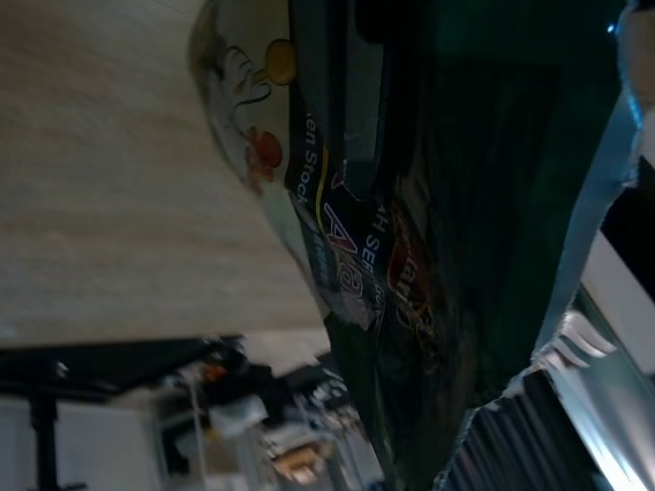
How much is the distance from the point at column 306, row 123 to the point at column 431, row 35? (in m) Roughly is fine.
0.05 m.
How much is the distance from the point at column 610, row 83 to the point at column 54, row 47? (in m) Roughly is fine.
0.32 m.
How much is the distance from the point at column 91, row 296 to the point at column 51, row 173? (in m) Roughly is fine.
0.23 m.
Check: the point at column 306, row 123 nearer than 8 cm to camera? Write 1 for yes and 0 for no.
0
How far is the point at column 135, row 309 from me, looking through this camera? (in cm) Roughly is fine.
61 cm.
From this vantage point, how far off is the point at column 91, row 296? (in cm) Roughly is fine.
54 cm.
